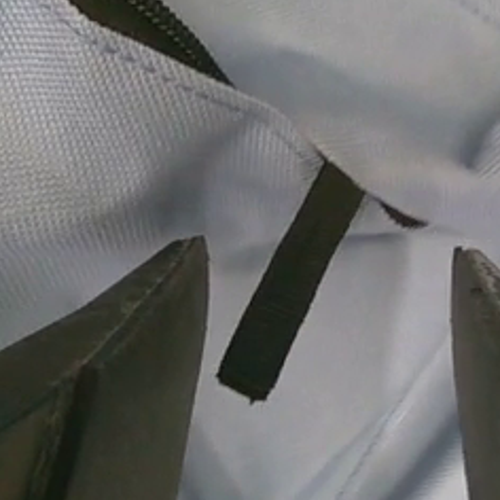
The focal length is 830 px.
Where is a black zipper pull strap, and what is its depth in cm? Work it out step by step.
Location: (272, 318)
Opposite edges: (238, 391), (345, 177)
Apparent size = sqrt((345 - 238)**2 + (391 - 177)**2) = 239 px
True size ~ 4.4 cm
Distance = focal length * true size / apparent size = 830 * 4.4 / 239 = 15.3 cm
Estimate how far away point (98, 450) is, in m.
0.09
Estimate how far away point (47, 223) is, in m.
0.13
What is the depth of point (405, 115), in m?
0.20
